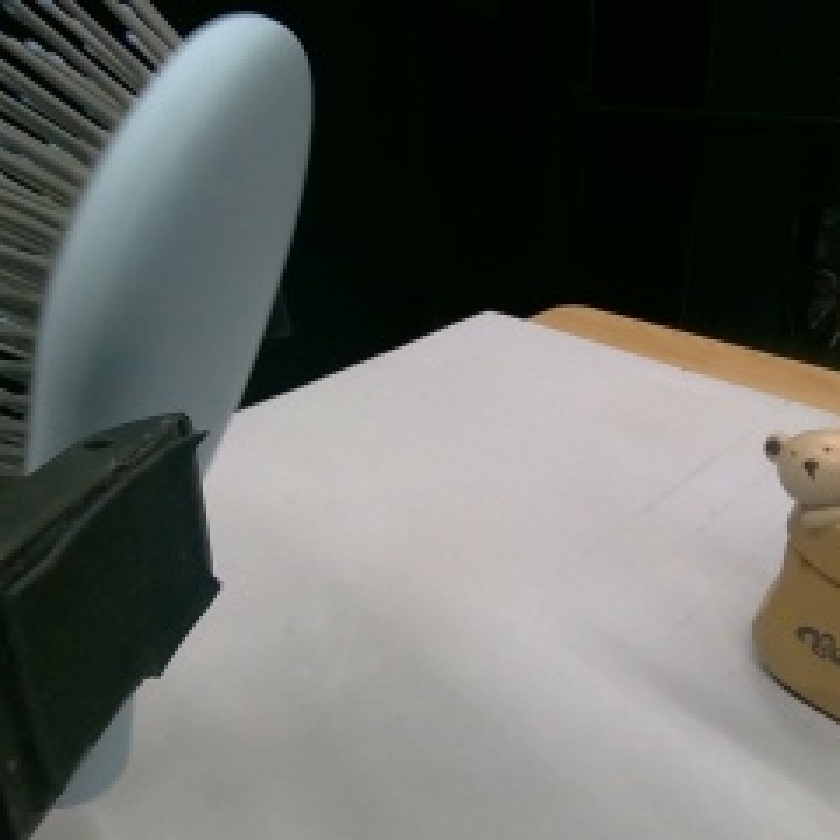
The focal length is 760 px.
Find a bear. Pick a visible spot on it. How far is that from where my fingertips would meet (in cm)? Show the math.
Where the fingertips would meet: pixel (573, 463), depth: about 11.2 cm
Bear: pixel (820, 460), depth: about 23.5 cm
Ahead = object depth - fingertip depth = 23.5 - 11.2 = 12.3 cm
Right of the fingertips: about 8.6 cm
Down from the fingertips: about 0.6 cm
Total distance = sqrt(ahead^2 + right^2 + down^2) = sqrt(12.3^2 + 8.6^2 + 0.6^2) = 15.0 cm
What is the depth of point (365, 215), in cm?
135.2
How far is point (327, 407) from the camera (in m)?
0.506
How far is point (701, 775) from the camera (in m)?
0.250
